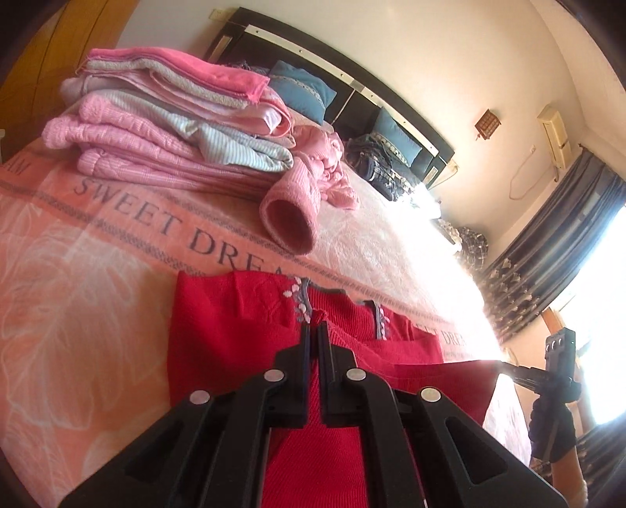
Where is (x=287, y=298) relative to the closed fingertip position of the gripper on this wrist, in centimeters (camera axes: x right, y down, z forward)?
(-3.3, 0.8, 18.6)

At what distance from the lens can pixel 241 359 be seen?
0.209 metres

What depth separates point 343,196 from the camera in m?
0.658

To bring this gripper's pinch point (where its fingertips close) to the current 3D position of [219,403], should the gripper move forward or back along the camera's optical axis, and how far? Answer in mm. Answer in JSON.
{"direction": "back", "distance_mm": 62}

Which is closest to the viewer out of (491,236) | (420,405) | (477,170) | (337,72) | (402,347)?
(420,405)

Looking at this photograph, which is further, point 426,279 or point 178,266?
point 426,279

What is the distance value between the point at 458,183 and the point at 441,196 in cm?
22.0

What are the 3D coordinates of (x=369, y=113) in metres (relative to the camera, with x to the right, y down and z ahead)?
(0.383, -1.028, 1.347)

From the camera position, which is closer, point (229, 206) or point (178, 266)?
point (178, 266)

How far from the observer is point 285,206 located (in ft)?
1.216

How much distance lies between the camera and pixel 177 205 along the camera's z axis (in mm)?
305

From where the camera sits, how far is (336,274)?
16.93 inches

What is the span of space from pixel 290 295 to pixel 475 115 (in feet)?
7.065

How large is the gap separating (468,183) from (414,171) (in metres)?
0.687

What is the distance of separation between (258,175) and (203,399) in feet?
1.246

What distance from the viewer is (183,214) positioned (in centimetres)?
30.2

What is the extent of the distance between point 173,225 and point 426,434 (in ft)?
1.093

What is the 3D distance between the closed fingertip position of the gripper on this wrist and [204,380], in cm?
12.4

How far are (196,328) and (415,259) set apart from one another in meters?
0.744

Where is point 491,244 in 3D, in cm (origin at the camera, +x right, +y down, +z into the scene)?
(223.4, -27.4, 237.7)

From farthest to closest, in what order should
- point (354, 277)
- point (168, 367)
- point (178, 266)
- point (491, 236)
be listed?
point (491, 236) → point (354, 277) → point (178, 266) → point (168, 367)

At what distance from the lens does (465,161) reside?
1666 millimetres

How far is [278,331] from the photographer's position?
257 mm

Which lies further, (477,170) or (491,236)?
(491,236)

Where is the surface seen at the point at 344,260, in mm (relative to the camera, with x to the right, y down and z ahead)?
(63, -10, 480)

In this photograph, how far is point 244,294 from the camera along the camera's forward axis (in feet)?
0.919

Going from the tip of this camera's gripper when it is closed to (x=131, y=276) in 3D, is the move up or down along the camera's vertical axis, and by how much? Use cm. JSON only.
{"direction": "up", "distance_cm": 2.3}
